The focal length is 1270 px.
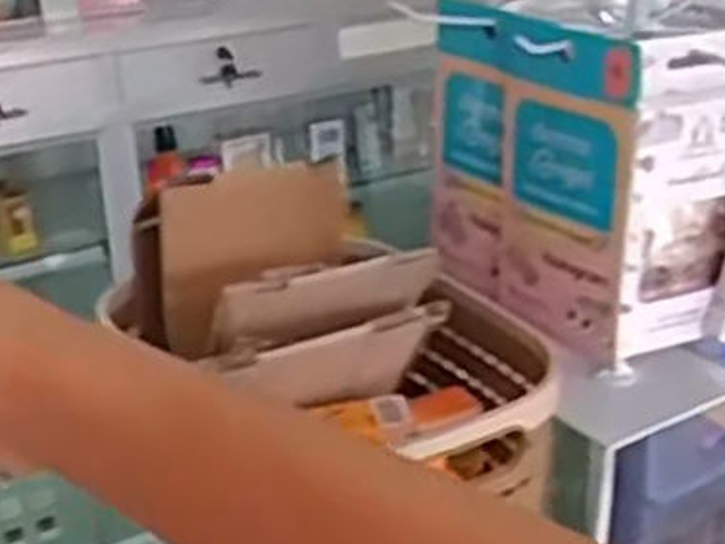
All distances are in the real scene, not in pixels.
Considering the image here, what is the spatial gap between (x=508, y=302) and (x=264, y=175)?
0.13 metres

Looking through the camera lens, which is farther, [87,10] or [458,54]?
[87,10]

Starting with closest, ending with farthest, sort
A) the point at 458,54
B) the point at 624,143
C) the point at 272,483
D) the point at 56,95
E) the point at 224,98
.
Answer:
1. the point at 272,483
2. the point at 624,143
3. the point at 458,54
4. the point at 56,95
5. the point at 224,98

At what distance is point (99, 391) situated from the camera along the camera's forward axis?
292mm

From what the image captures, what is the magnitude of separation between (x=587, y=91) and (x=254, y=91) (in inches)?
58.77

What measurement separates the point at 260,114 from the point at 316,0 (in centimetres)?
23.4

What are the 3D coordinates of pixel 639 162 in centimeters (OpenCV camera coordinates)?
(11.6, -4.6, 52.5)

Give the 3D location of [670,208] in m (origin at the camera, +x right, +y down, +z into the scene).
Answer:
(0.134, -0.028, 0.545)

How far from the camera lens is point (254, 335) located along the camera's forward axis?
1.762 ft

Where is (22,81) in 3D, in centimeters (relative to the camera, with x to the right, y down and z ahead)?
(-46.1, -25.8, 176.5)

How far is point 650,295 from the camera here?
1.811 ft

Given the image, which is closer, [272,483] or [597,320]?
[272,483]

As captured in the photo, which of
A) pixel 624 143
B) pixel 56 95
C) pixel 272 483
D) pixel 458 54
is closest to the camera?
pixel 272 483

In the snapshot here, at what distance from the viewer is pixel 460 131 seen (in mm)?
606

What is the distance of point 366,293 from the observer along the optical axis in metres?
0.56

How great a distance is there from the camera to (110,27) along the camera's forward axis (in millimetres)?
1920

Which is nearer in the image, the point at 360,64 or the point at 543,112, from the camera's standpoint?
the point at 543,112

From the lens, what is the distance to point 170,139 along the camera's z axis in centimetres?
200.5

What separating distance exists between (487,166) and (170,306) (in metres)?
0.16

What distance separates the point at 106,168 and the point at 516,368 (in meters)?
1.42

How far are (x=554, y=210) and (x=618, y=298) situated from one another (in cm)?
4.8

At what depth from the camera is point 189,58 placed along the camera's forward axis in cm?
188.6

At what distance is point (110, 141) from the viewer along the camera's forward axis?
73.70 inches
